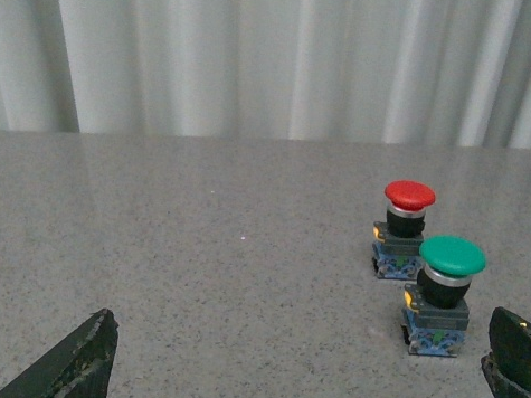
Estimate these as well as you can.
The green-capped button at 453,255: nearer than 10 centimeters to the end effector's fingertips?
No
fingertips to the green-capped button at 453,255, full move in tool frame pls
11.1 centimeters right / 8.2 centimeters down / 14.5 centimeters forward
